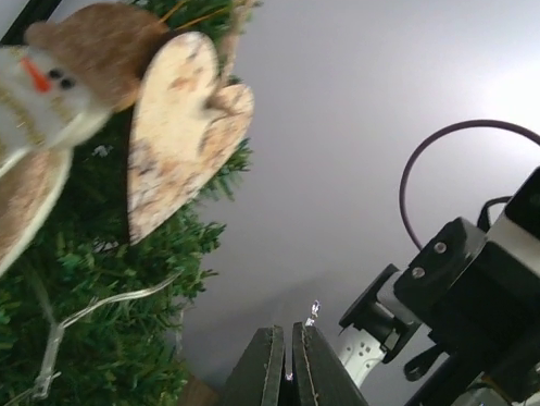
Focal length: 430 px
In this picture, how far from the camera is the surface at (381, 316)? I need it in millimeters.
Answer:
About 626 millimeters from the camera.
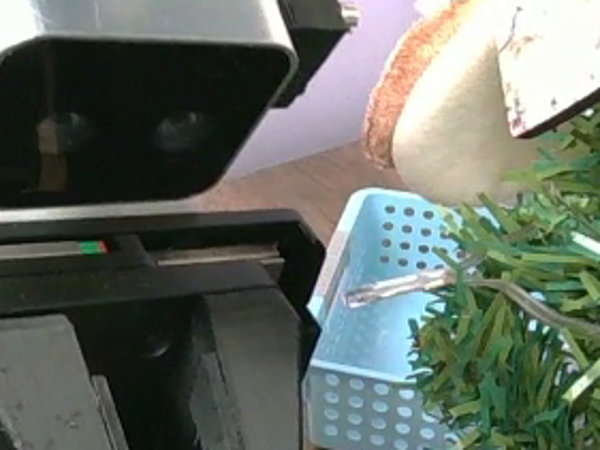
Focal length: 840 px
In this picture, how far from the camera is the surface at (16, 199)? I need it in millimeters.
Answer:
About 126 millimeters from the camera.
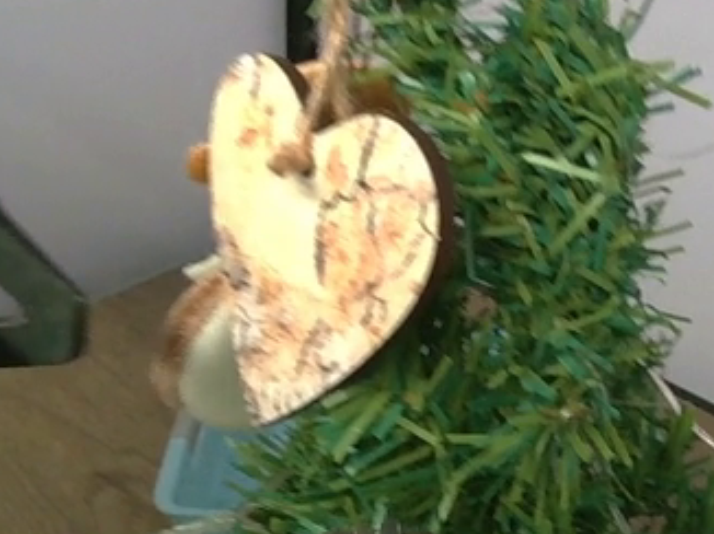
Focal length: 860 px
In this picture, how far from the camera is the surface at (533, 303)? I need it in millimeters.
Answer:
About 166 millimeters from the camera.
